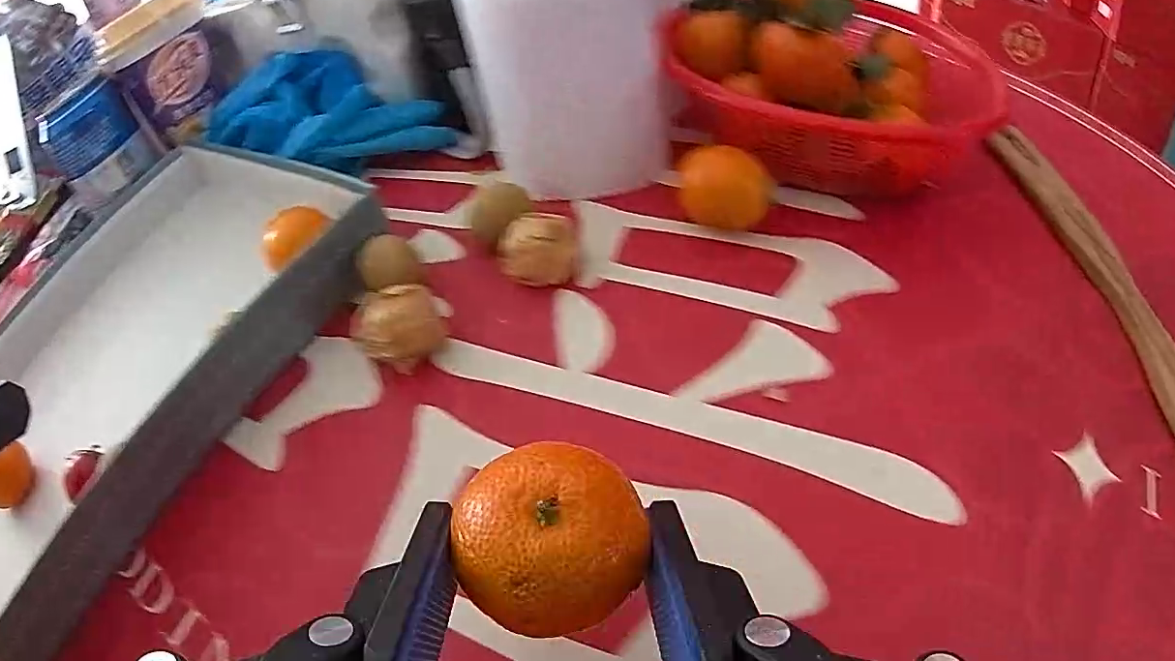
(1) In the camera view, which way is the paper roll from the tray at (177, 437): left or right?
Solution: right
(2) Is the tangerine under 2 inches across? True or false?
Solution: True.
(3) What horizontal direction, left or right, takes the tray at (177, 437) to the loose orange at (725, 186) in this picture?
Solution: right
(4) Horizontally in the photo, is the path from the tray at (177, 437) to the tangerine to the right or to the left?
Solution: right
(5) Is the tangerine a place that the tray at (177, 437) reaches by moving closer to the camera or farther from the camera?
Solution: closer
(6) If the tangerine stays put, does the paper roll need a nudge closer to the camera or farther from the camera to meet it?
Solution: closer
(7) to bring the tangerine to the loose orange at (725, 186), closer to camera or farther from camera?
Solution: farther
(8) in the photo, does the loose orange at (725, 186) have to go down or up to get to the tangerine?
Solution: down
